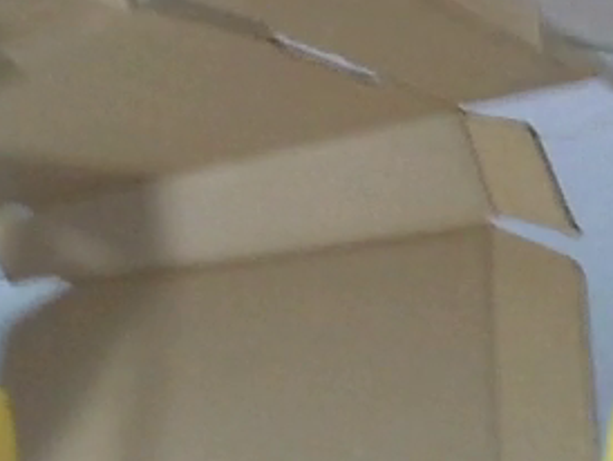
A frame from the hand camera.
I'd like the distance from the camera to pixel 240,238. Answer in cm. No need to be exact. Write numbers in words.
forty-two centimetres
Tell me how far into the scene pixel 70,59 sits, measured from the camera. Answer in cm. No need to be exact. Write numbers in words.
twenty-six centimetres
Estimate how far from the lens the flat panel at pixel 303,408 is. Answer in cm. No need to be exact. Write numbers in words.
thirty-nine centimetres
Tell me whether pixel 381,168 is closer to the camera than pixel 253,224.
yes
